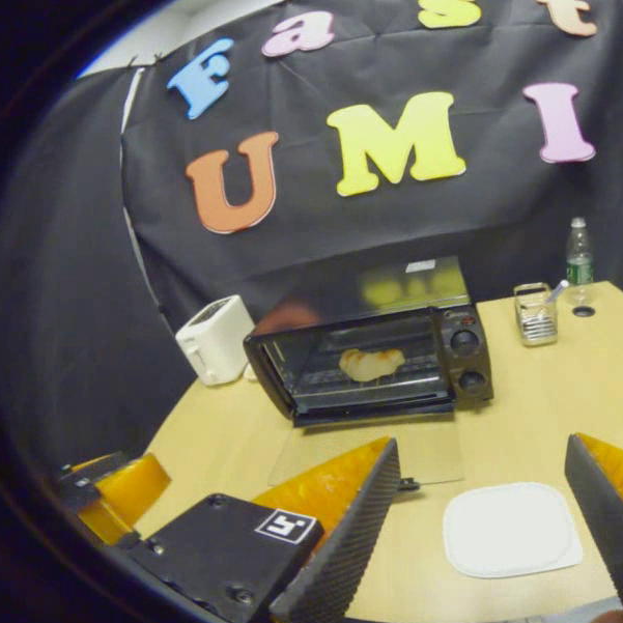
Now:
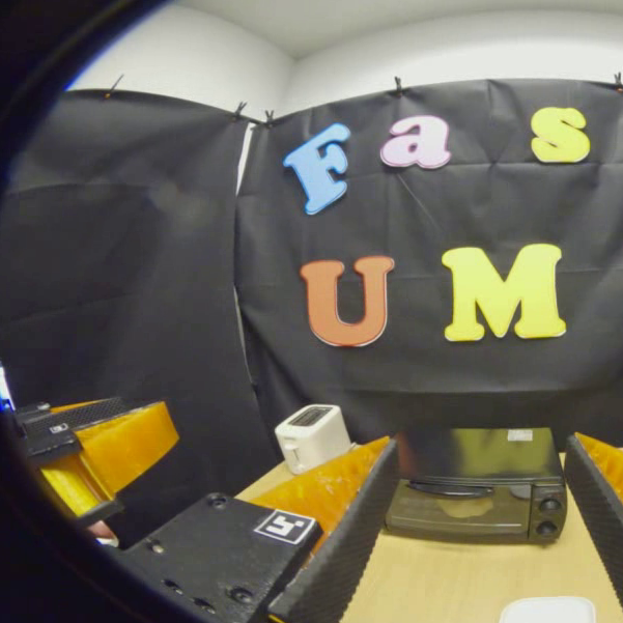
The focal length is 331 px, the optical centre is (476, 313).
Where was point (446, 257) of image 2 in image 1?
[331, 118]
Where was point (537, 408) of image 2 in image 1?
[446, 250]
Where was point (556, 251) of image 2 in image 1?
[447, 97]
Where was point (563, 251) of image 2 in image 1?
[455, 96]
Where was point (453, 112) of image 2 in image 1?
[339, 5]
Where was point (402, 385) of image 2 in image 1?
[302, 259]
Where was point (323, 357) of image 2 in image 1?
[219, 249]
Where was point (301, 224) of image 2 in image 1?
[184, 131]
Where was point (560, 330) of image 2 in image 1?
[460, 168]
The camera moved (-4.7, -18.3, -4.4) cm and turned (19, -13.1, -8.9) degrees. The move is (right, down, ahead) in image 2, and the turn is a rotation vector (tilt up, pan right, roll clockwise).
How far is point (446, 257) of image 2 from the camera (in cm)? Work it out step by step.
Match in image 1: (331, 118)
Lens distortion: too large to triangulate
Estimated depth ~ 94.5 cm
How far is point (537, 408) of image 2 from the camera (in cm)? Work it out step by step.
Match in image 1: (446, 250)
Lens distortion: too large to triangulate
Estimated depth ~ 92.8 cm
